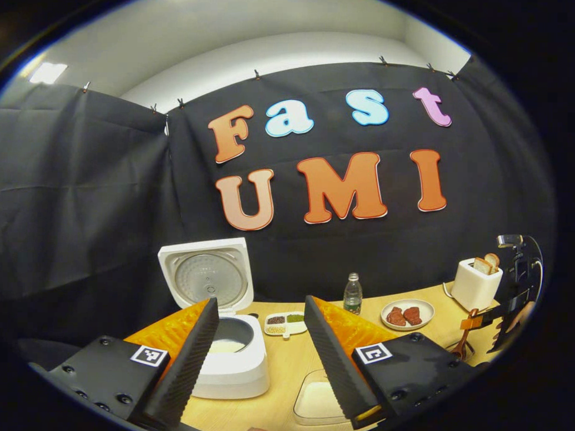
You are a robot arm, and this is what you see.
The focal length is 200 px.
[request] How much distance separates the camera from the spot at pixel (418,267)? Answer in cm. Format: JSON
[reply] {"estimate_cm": 73.5}
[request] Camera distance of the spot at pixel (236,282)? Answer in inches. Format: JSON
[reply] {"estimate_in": 19.8}
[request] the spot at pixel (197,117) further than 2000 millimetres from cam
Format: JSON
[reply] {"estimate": false}
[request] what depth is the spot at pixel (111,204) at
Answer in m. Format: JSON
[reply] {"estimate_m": 0.619}
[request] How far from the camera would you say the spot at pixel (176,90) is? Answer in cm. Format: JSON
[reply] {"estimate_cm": 103.3}
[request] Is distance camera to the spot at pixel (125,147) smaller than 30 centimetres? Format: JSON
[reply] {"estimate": false}
